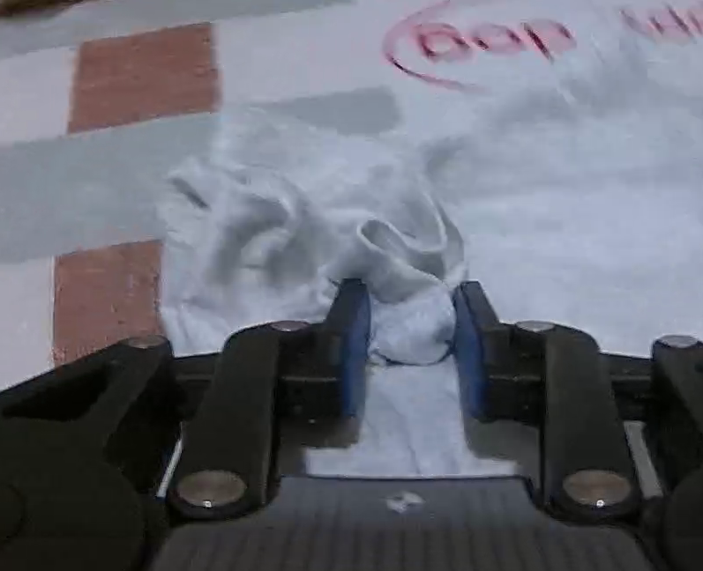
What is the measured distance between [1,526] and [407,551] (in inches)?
1.61

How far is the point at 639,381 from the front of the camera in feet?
0.30

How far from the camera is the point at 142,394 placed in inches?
3.40

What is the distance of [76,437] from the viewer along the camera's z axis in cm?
7.3

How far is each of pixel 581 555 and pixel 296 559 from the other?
2.7cm

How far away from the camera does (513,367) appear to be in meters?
0.10

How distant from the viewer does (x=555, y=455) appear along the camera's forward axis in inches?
2.82

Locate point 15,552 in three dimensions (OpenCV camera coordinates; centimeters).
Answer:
(-3.3, 2.8, 5.6)

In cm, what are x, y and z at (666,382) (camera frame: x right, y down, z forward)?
(4.3, 1.5, 8.5)

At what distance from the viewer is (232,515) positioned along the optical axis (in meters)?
0.07

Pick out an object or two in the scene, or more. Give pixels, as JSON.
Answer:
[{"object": "garment", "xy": [306, 226]}]

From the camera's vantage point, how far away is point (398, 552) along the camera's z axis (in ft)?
0.20

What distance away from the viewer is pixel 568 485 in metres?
0.07
